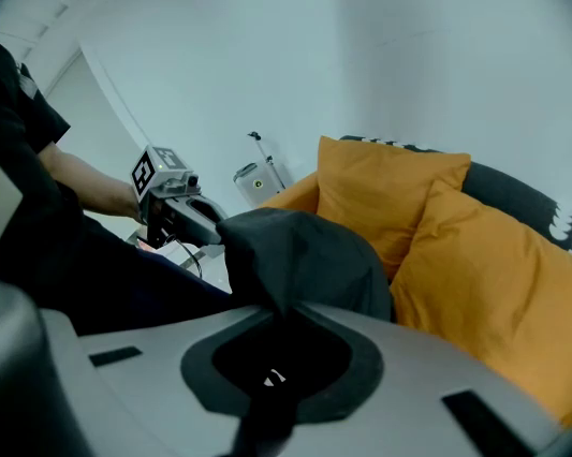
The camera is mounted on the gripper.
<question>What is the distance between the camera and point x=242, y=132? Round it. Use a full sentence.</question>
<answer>Seen from the camera, point x=242, y=132 lies at a depth of 120cm.</answer>
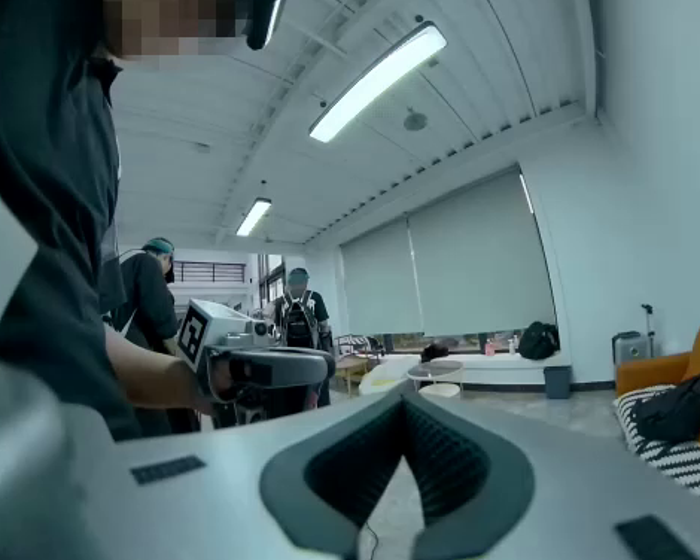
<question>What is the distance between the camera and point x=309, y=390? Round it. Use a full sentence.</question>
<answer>Seen from the camera, point x=309, y=390 lies at a depth of 23cm.</answer>
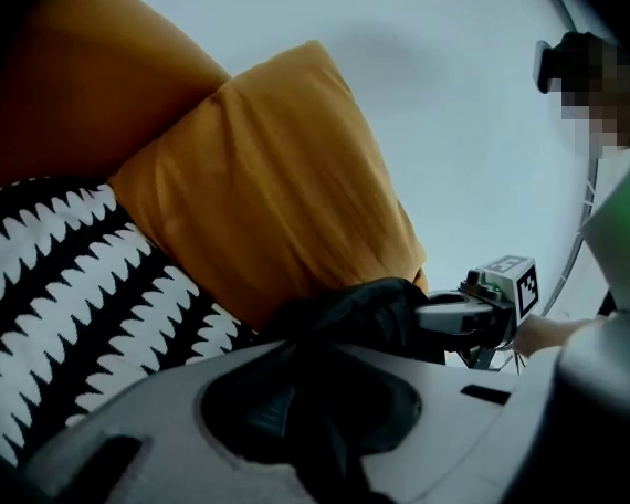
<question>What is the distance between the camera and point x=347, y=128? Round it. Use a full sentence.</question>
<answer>Seen from the camera, point x=347, y=128 lies at a depth of 18cm.</answer>
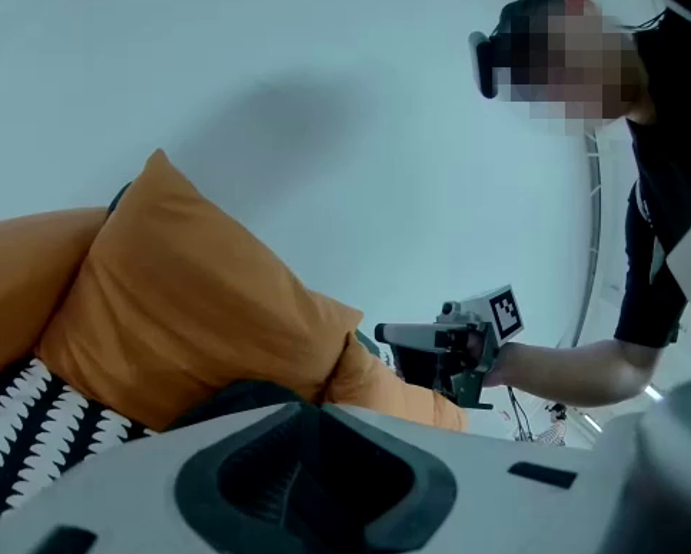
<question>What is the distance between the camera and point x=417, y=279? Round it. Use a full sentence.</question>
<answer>Seen from the camera, point x=417, y=279 lies at a depth of 78cm.</answer>
